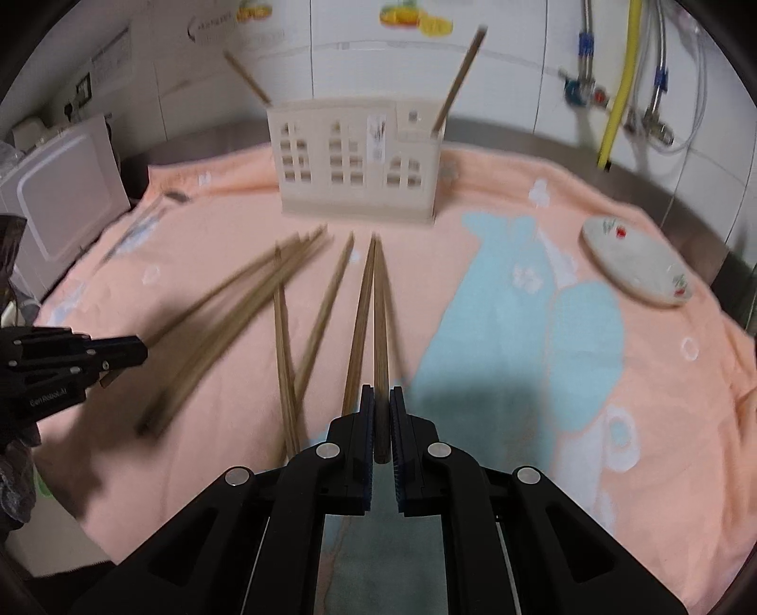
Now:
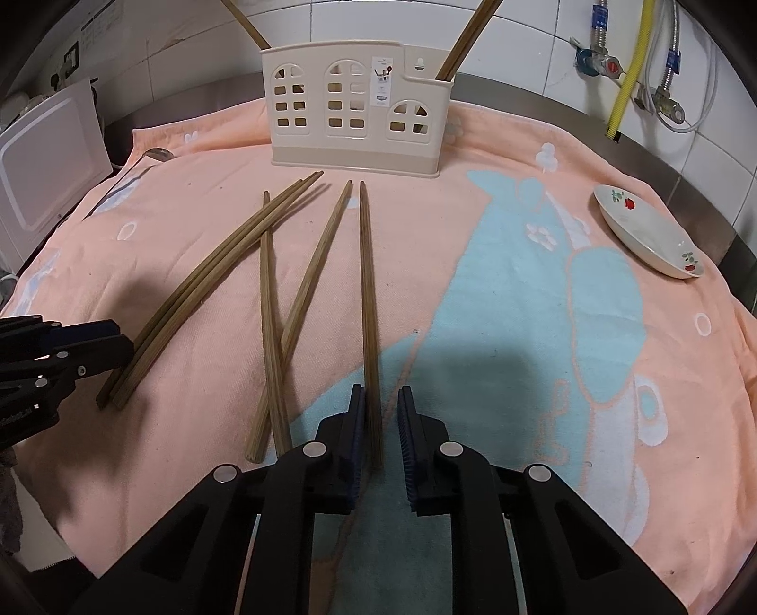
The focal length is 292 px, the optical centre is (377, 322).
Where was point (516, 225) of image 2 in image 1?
[503, 270]
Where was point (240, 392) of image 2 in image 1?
[262, 427]
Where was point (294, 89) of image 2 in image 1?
[299, 145]
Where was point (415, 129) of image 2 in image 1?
[410, 181]
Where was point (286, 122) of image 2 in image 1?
[293, 175]
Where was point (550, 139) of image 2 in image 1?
[542, 175]
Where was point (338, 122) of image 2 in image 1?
[340, 177]
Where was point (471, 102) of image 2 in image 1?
[465, 142]
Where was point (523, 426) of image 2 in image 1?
[492, 456]
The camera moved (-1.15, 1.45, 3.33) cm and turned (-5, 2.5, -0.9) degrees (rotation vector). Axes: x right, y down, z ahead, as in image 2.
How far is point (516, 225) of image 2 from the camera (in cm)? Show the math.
In image 1: (503, 270)
Lens distortion: too large to triangulate
Depth: about 23.1 cm
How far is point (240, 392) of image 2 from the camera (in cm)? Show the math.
In image 1: (262, 427)
Lens distortion: too large to triangulate
Depth: about 12.5 cm
